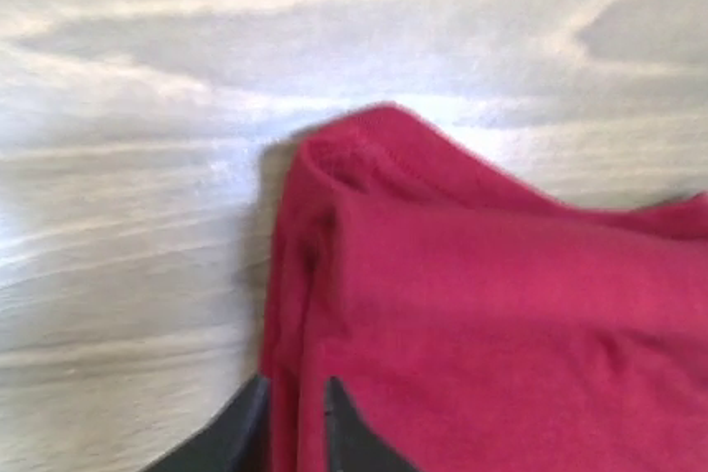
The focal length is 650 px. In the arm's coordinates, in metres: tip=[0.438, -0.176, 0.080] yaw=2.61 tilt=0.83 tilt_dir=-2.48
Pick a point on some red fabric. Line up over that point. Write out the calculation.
Red fabric: pixel (545, 350)
Where the gripper would land: (228, 347)
Gap right in the picture ≈ 0.121 m
Gap up in the picture ≈ -0.009 m
Picture right, in the arm's axes = (cos(yaw), sin(yaw)) = (cos(2.61), sin(2.61)) = (-0.862, 0.507)
Picture up, in the arm's axes = (-sin(yaw), cos(yaw)) = (-0.507, -0.862)
Move = gap right · picture right + gap up · picture up = 0.121 · (-0.862, 0.507) + (-0.009) · (-0.507, -0.862) = (-0.100, 0.069) m
New position = tip + move = (0.438, -0.176) + (-0.100, 0.069) = (0.338, -0.107) m
Length of the move = √((-0.100)² + 0.069²) = 0.121 m
Lined up before the move (within 0.02 m)? 0.121 ≥ 0.02, so no
